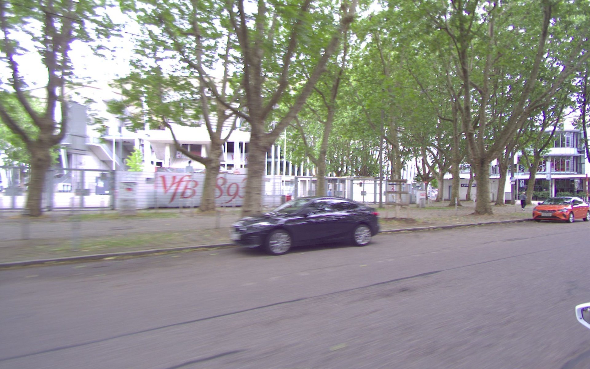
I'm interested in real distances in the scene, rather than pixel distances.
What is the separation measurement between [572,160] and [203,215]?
75.5 metres

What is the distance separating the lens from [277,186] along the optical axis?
86.6 ft

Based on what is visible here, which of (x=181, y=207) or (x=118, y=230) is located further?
(x=181, y=207)

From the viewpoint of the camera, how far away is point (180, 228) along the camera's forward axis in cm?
1104

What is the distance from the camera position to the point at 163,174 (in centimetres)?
2169

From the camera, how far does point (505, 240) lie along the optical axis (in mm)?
9367

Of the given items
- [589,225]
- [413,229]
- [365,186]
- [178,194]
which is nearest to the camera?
[413,229]

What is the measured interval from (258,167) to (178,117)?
900 cm

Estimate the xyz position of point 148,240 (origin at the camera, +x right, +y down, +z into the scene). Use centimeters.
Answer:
(-426, 147, 868)

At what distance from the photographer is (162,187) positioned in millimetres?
21710

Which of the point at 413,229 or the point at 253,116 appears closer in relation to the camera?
the point at 253,116

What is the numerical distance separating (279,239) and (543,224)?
538 inches

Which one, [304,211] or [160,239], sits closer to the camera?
[304,211]

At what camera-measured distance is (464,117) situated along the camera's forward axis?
19.0 m

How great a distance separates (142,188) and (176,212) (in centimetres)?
710

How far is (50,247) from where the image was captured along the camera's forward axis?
295 inches

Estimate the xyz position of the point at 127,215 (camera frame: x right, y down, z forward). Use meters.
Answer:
(-8.12, 1.30, 14.48)

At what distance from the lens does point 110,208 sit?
18.2 meters

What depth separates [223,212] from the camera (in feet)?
54.4

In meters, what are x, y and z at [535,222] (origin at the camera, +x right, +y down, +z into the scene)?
(12.19, 1.74, 15.48)

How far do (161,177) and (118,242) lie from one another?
566 inches

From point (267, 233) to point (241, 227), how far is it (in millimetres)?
742

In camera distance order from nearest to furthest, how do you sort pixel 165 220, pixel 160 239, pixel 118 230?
pixel 160 239 → pixel 118 230 → pixel 165 220
